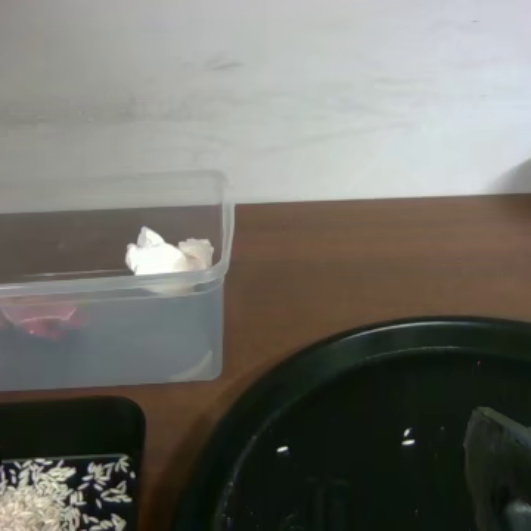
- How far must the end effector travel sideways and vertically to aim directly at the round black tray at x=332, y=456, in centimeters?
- 5.9 cm right and 15.4 cm down.
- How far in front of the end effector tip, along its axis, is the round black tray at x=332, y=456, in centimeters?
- 13.5 cm.
